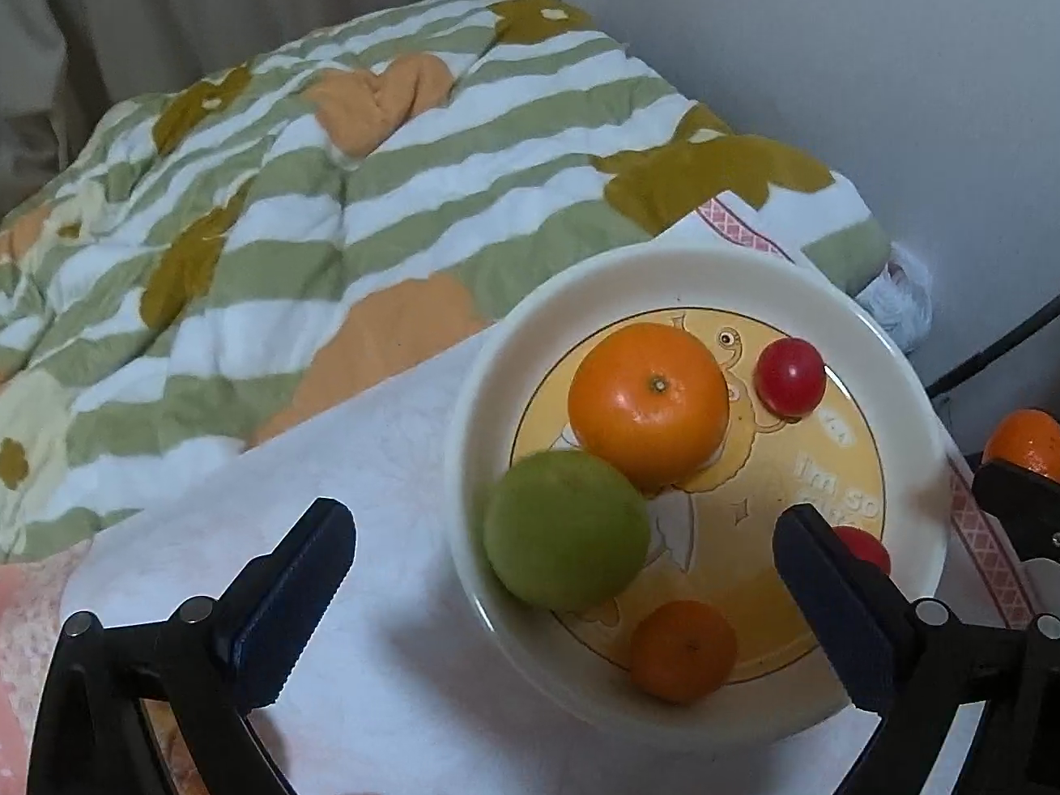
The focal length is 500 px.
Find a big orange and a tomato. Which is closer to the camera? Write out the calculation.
Big orange: pixel (647, 401), depth: about 15.9 cm
Tomato: pixel (791, 377), depth: about 18.8 cm
Depths: 15.9 < 18.8
Closer to the camera: big orange
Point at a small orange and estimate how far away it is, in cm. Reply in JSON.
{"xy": [682, 649], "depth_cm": 13.3}
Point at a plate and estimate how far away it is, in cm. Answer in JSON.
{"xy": [915, 435], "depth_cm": 17.7}
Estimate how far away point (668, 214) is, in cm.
41.4
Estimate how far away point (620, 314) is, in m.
0.22
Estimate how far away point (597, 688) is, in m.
0.13
